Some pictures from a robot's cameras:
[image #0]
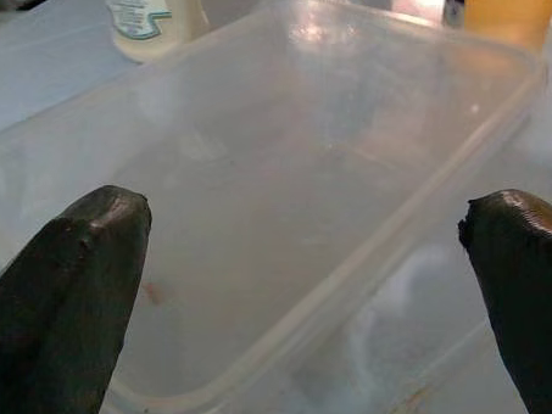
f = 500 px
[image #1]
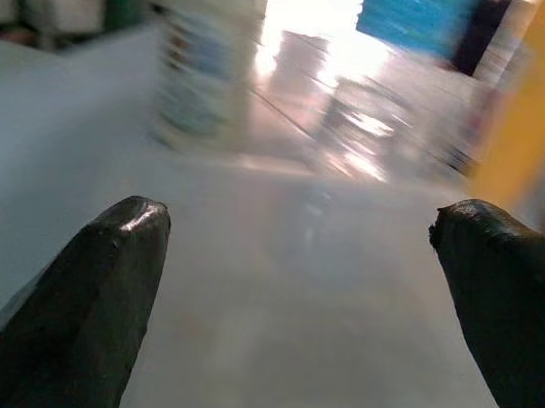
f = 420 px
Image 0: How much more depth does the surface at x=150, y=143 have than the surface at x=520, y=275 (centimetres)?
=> 12.9 cm
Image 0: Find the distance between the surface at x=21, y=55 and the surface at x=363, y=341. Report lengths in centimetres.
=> 28.4 cm
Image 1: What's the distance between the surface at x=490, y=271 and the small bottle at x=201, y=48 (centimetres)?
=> 19.4 cm
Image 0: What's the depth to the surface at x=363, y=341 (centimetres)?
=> 13.8 cm
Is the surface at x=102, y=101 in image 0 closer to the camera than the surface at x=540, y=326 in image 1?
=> no
